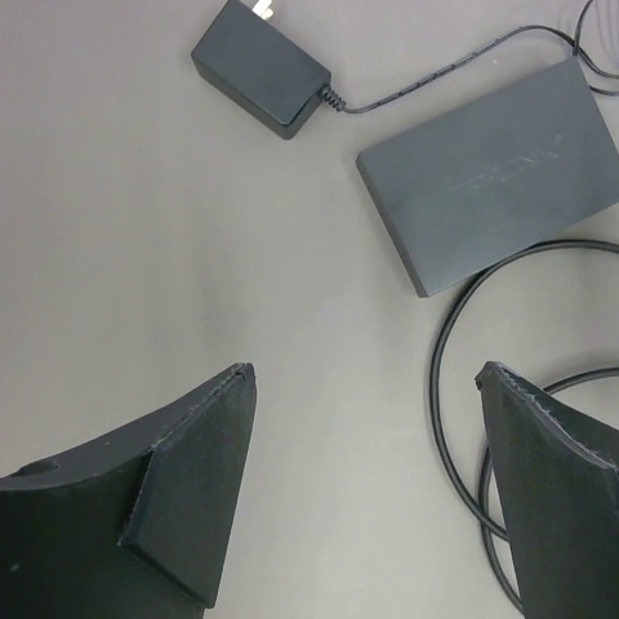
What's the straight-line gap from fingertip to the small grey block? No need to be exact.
approx 9 in
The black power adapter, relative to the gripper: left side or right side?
Left!
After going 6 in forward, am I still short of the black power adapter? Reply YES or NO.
YES.
